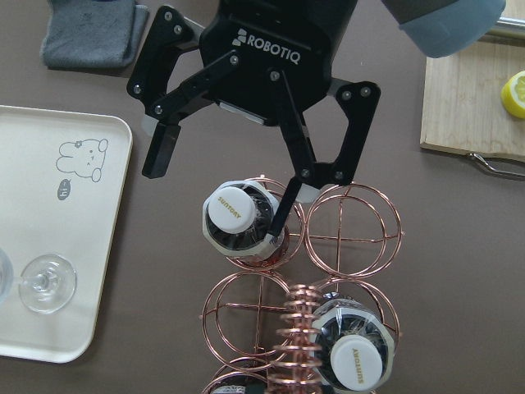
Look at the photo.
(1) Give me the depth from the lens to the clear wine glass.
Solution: 457 millimeters
